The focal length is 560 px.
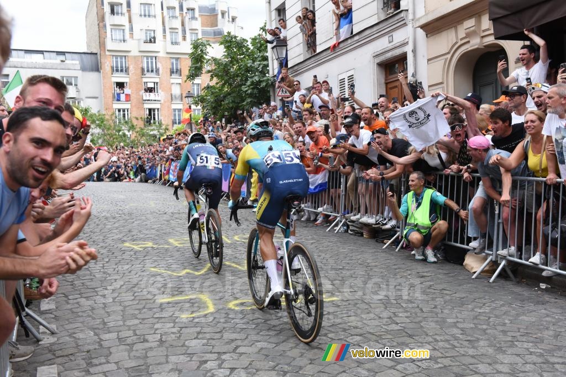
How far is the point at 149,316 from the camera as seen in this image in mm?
5391

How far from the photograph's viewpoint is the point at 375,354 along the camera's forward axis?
14.3ft

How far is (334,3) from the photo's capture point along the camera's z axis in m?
17.9

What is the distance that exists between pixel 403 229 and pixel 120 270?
432 centimetres

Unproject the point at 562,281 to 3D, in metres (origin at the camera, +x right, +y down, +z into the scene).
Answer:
(3.11, 1.04, 6.26)

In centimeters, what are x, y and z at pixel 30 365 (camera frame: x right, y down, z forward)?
(-192, 134, 426)

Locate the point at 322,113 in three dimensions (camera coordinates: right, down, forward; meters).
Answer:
(0.89, -1.70, 12.70)

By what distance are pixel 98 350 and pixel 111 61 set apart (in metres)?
72.4

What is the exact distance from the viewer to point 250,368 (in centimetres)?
409

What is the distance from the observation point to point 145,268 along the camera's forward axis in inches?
296

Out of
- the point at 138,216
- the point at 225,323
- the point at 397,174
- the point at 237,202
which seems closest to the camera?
the point at 225,323

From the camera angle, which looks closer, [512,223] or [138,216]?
[512,223]

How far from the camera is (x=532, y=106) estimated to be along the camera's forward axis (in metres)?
8.37

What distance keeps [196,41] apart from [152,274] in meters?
21.5

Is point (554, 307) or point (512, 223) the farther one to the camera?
point (512, 223)

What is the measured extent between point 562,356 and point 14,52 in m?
83.7

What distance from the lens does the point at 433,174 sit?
27.7 ft

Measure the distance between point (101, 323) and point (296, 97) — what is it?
12.3 m

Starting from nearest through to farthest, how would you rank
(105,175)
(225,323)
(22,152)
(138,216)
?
1. (22,152)
2. (225,323)
3. (138,216)
4. (105,175)

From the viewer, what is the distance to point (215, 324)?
16.8ft

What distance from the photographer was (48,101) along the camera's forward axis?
4133 mm

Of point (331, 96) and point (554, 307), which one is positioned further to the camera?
point (331, 96)

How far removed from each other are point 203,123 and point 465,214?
19937mm
